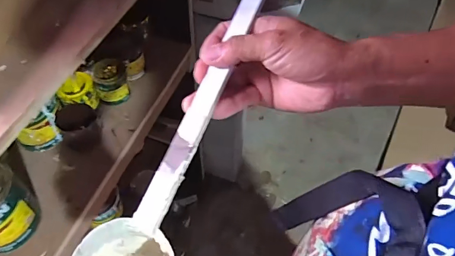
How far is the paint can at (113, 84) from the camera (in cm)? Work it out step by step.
Edges: (110, 58), (110, 104)
Real span ≈ 10.1 cm
Span in the image = 104 - 58 = 46 px
Focal length ≈ 370 px
Distance from the camera = focal length * real span / span in the image = 370 * 10.1 / 46 = 81.2 cm
